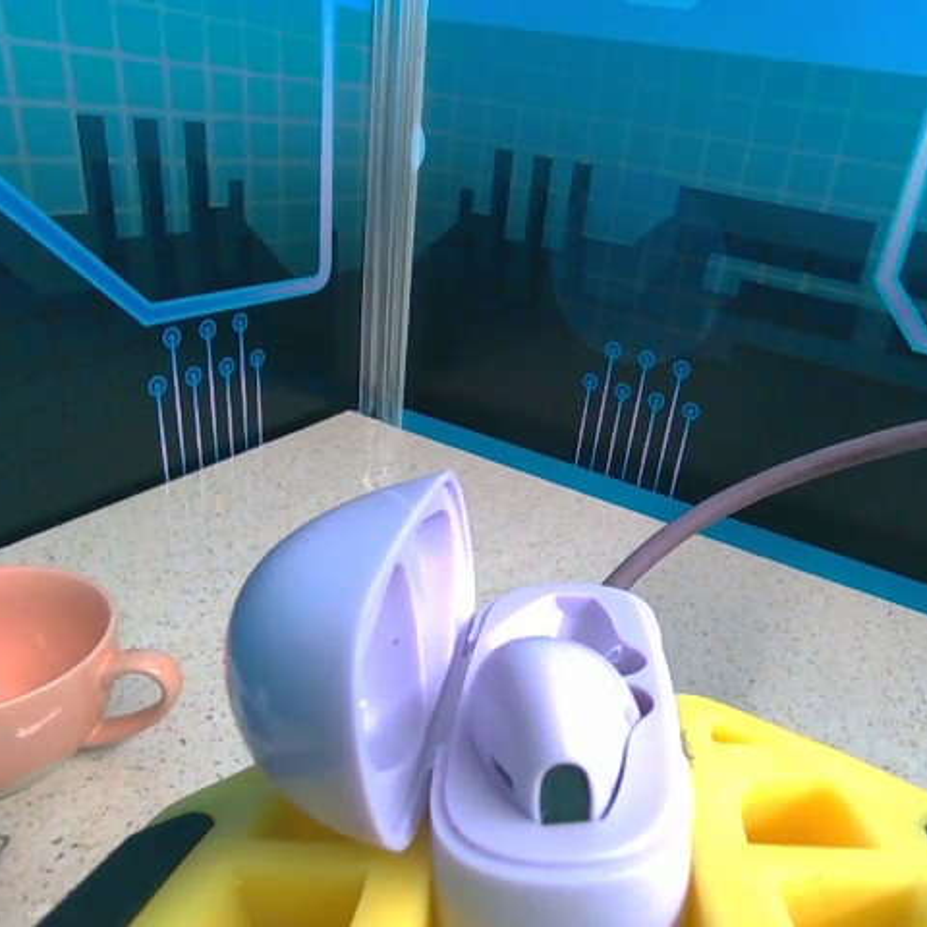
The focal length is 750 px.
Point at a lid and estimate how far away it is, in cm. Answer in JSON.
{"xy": [352, 613], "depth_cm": 5.4}
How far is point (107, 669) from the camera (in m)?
0.363
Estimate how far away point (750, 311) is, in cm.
68.9
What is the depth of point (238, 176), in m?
0.645
